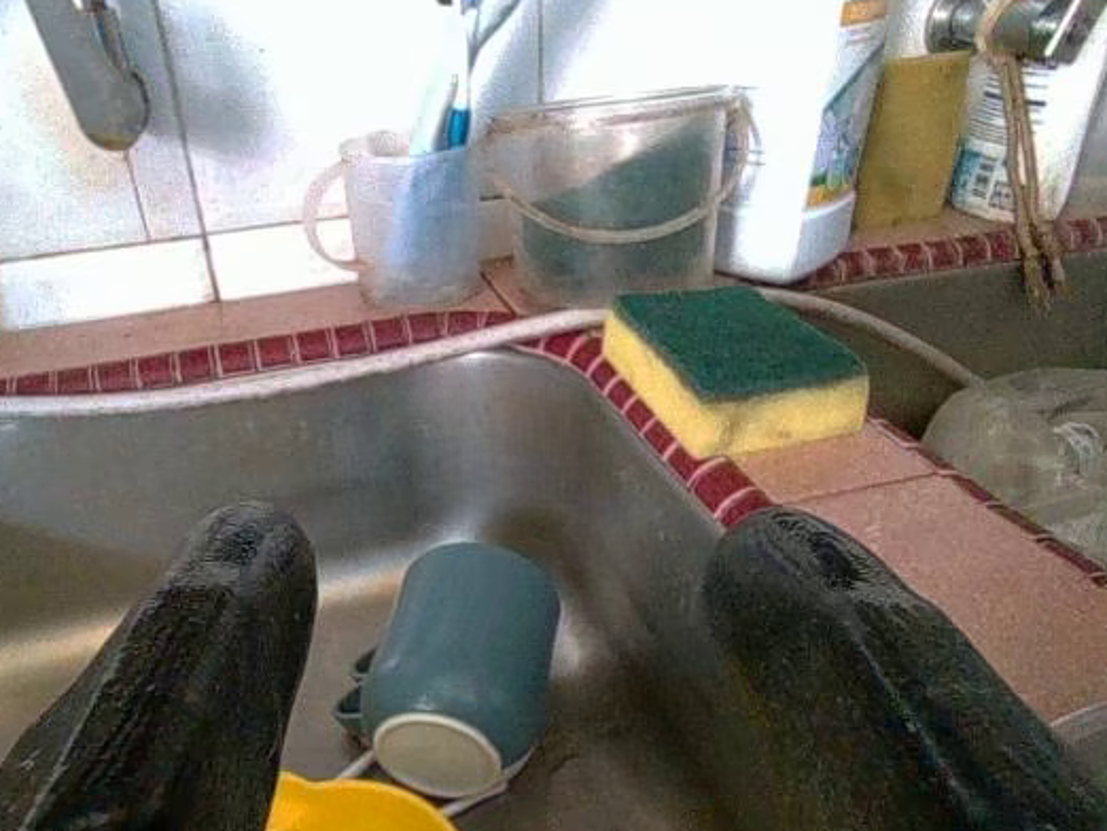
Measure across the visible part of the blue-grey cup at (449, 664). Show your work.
True size: about 7.9 cm
Edges: (384, 632), (546, 711)
Size in pixels = sqrt((546 - 384)^2 + (711 - 632)^2) = 180 px
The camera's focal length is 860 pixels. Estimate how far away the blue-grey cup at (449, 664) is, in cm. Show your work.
Distance = focal length * true size / size in pixels = 860 * 7.9 / 180 = 37.7 cm
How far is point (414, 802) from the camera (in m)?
0.311
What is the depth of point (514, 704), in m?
0.356
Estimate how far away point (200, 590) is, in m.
0.080
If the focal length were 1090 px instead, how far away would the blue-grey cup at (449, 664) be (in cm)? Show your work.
Distance = focal length * true size / size in pixels = 1090 * 7.9 / 180 = 47.8 cm
